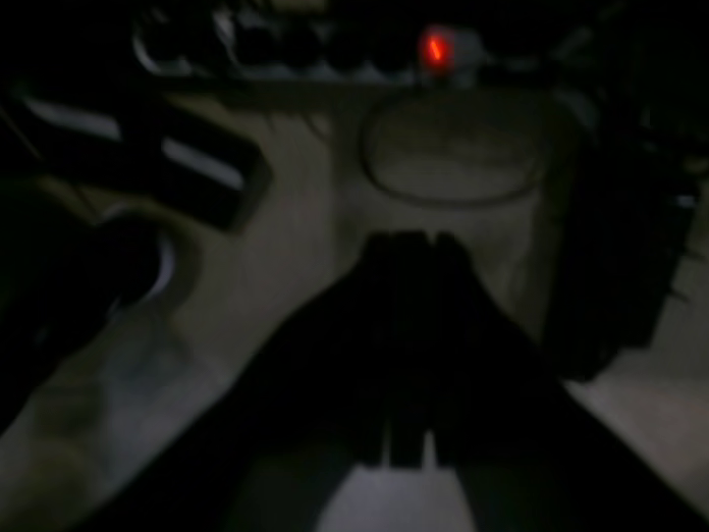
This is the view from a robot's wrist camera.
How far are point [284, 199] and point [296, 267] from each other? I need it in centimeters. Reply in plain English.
That's roughly 9.1 centimeters.
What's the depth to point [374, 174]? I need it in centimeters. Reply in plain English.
Looks like 65.7 centimeters.
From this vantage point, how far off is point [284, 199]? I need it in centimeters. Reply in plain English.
Close to 68.9 centimeters.
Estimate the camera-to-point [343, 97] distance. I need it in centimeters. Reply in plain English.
The depth is 62.5 centimeters.
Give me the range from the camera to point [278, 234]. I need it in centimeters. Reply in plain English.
Roughly 71.0 centimeters.
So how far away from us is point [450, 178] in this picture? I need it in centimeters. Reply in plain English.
Its depth is about 64.3 centimeters.
